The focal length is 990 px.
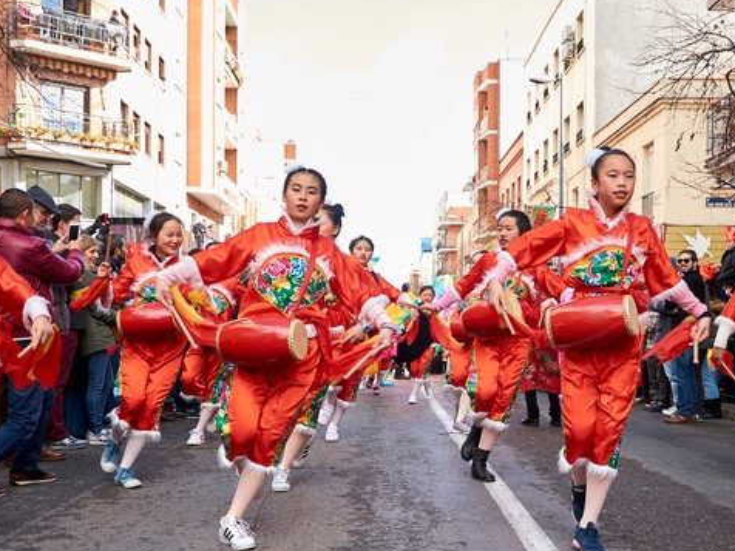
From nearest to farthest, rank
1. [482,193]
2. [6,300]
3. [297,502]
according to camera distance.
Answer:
[6,300] → [297,502] → [482,193]

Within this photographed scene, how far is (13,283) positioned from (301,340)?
5.25 ft

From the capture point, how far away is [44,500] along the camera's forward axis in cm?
681

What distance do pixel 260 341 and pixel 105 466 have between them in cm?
328

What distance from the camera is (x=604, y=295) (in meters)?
5.29

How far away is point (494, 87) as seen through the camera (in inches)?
2704

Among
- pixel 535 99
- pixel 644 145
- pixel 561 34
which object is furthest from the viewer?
pixel 535 99

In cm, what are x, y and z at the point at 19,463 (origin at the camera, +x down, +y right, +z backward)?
(140, -258, -748)

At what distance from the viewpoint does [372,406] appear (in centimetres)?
1475

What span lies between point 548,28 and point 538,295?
38.6 meters

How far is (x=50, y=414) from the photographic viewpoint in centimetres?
866

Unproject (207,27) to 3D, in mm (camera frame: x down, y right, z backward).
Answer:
(-11980, -7673, -48289)

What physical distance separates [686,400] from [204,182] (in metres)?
38.2

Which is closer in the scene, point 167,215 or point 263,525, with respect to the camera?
point 263,525

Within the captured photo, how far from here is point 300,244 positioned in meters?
5.72

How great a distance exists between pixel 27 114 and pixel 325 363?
1140 inches

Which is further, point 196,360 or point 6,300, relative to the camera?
point 196,360

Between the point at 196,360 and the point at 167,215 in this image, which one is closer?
the point at 167,215

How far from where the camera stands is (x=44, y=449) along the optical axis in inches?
344

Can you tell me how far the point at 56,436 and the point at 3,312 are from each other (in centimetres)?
423

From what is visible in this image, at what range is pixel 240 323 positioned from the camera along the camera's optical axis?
17.4 ft

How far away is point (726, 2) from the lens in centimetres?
2505

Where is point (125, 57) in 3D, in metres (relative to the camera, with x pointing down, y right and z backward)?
(-7.39, -8.18, -34.17)
